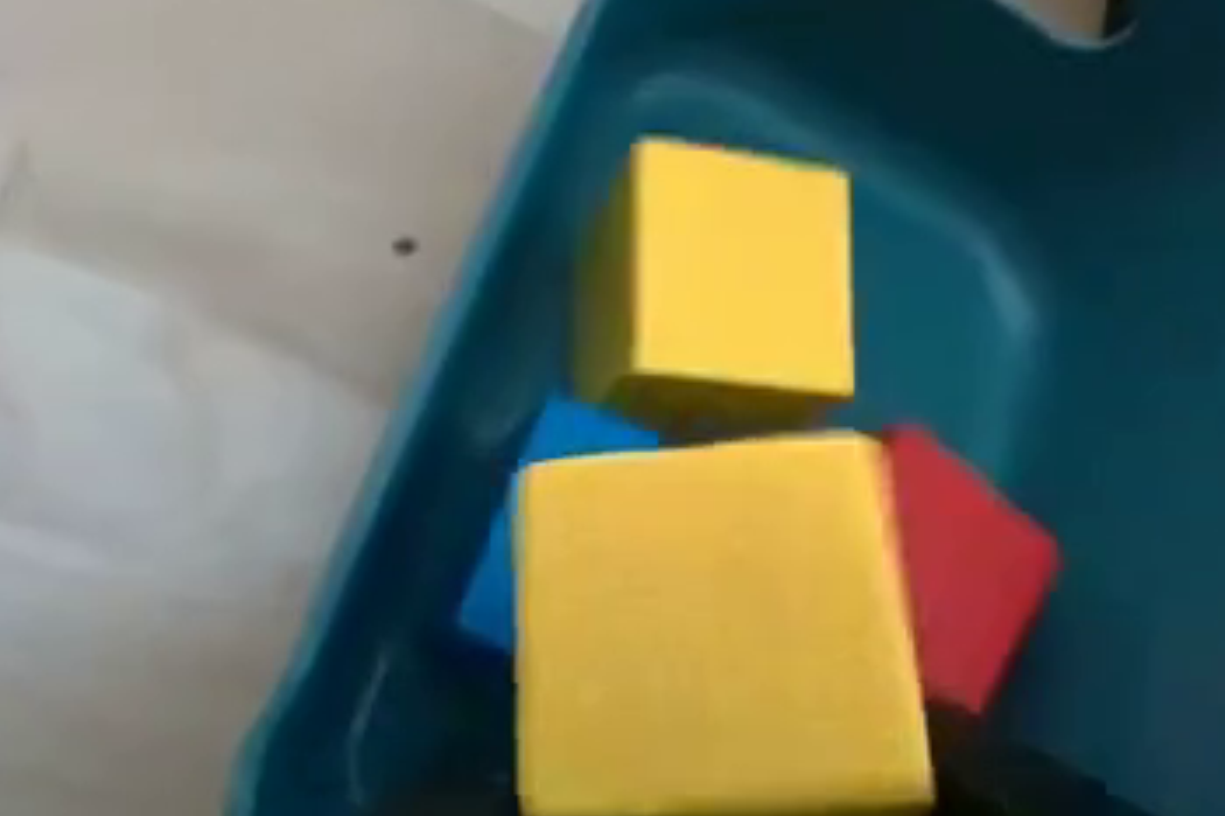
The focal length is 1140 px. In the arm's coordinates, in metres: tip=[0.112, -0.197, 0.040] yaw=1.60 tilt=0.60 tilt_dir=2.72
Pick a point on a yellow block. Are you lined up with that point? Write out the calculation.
Yellow block: pixel (722, 740)
Where the gripper would land if lowered vertically: (720, 724)
Gap right in the picture ~ -0.009 m
Gap up in the picture ~ -0.001 m
Picture right, in the arm's axes = (cos(yaw), sin(yaw)) = (cos(1.60), sin(1.60)) = (-0.029, 1.000)
Picture up, in the arm's axes = (-sin(yaw), cos(yaw)) = (-1.000, -0.029)
Move = gap right * picture right + gap up * picture up = -0.009 * (-0.029, 1.000) + (-0.001) * (-1.000, -0.029) = (0.001, -0.009) m
Goal = tip + move = (0.112, -0.197) + (0.001, -0.009) = (0.113, -0.206) m
Length of the move = sqrt(0.001**2 + (-0.009)**2) = 0.009 m
Lined up (within 0.02 m)? 0.009 < 0.02, so yes
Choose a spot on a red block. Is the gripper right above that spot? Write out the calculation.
Red block: pixel (978, 551)
Where the gripper would land if lowered vertically: (720, 724)
Gap right in the picture ~ 0.044 m
Gap up in the picture ~ 0.023 m
Picture right, in the arm's axes = (cos(yaw), sin(yaw)) = (cos(1.60), sin(1.60)) = (-0.029, 1.000)
Picture up, in the arm's axes = (-sin(yaw), cos(yaw)) = (-1.000, -0.029)
Move = gap right * picture right + gap up * picture up = 0.044 * (-0.029, 1.000) + 0.023 * (-1.000, -0.029) = (-0.024, 0.043) m
Goal = tip + move = (0.112, -0.197) + (-0.024, 0.043) = (0.088, -0.154) m
Length of the move = sqrt((-0.024)**2 + 0.043**2) = 0.049 m
Lined up (within 0.02 m)? 0.049 >= 0.02, so no
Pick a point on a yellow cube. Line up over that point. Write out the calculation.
Yellow cube: pixel (715, 260)
Where the gripper would land if lowered vertically: (720, 724)
Gap right in the picture ~ 0.008 m
Gap up in the picture ~ 0.057 m
Picture right, in the arm's axes = (cos(yaw), sin(yaw)) = (cos(1.60), sin(1.60)) = (-0.029, 1.000)
Picture up, in the arm's axes = (-sin(yaw), cos(yaw)) = (-1.000, -0.029)
Move = gap right * picture right + gap up * picture up = 0.008 * (-0.029, 1.000) + 0.057 * (-1.000, -0.029) = (-0.057, 0.006) m
Goal = tip + move = (0.112, -0.197) + (-0.057, 0.006) = (0.055, -0.191) m
Length of the move = sqrt((-0.057)**2 + 0.006**2) = 0.057 m
Lined up to begin with (within 0.02 m)? 0.057 >= 0.02, so no
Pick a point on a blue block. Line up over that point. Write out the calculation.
Blue block: pixel (575, 429)
Where the gripper would land if lowered vertically: (720, 724)
Gap right in the picture ~ -0.010 m
Gap up in the picture ~ 0.034 m
Picture right, in the arm's axes = (cos(yaw), sin(yaw)) = (cos(1.60), sin(1.60)) = (-0.029, 1.000)
Picture up, in the arm's axes = (-sin(yaw), cos(yaw)) = (-1.000, -0.029)
Move = gap right * picture right + gap up * picture up = -0.010 * (-0.029, 1.000) + 0.034 * (-1.000, -0.029) = (-0.034, -0.011) m
Goal = tip + move = (0.112, -0.197) + (-0.034, -0.011) = (0.078, -0.208) m
Length of the move = sqrt((-0.034)**2 + (-0.011)**2) = 0.036 m
Lined up to begin with (within 0.02 m)? 0.036 >= 0.02, so no
